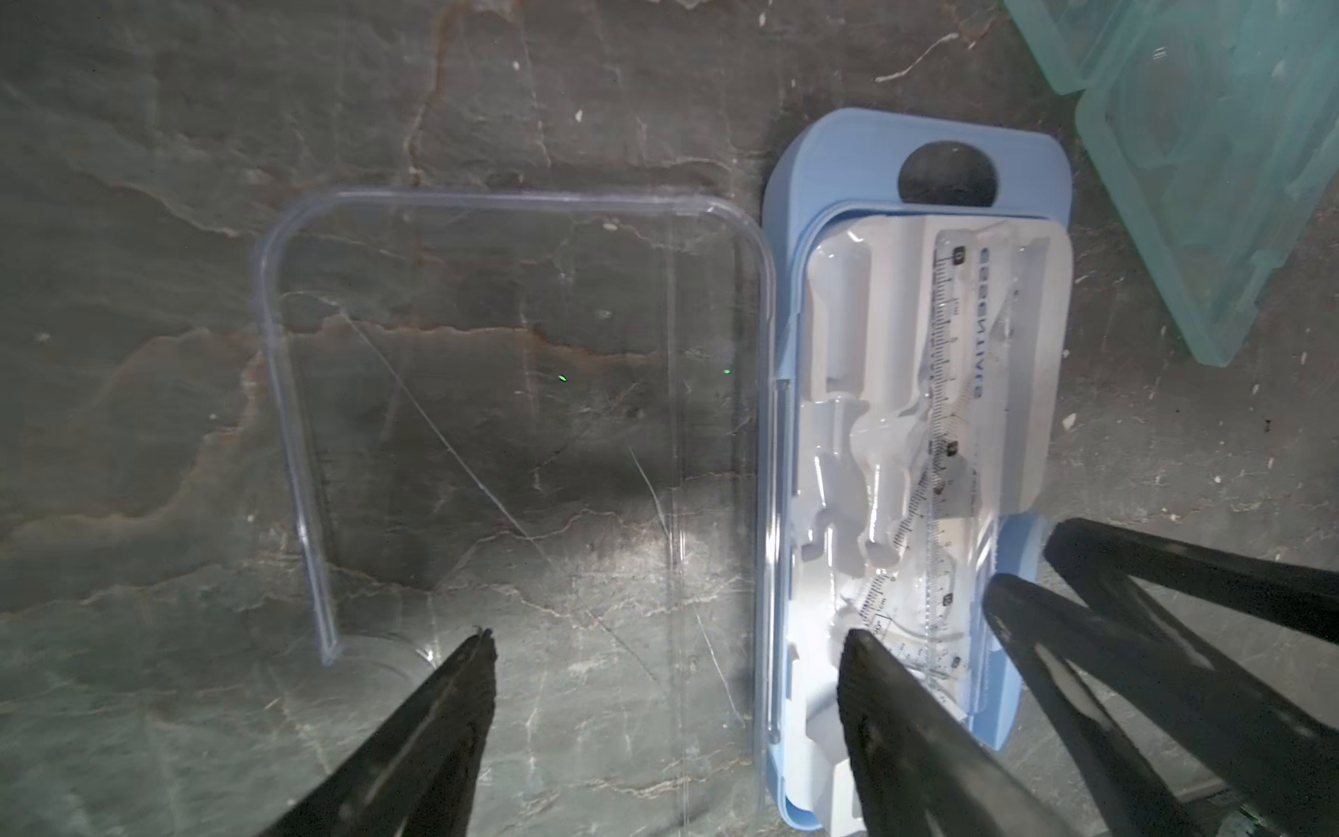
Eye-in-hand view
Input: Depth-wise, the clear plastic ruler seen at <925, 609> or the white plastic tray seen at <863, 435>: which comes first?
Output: the white plastic tray
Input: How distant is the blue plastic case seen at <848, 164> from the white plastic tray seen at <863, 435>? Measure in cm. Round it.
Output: 6 cm
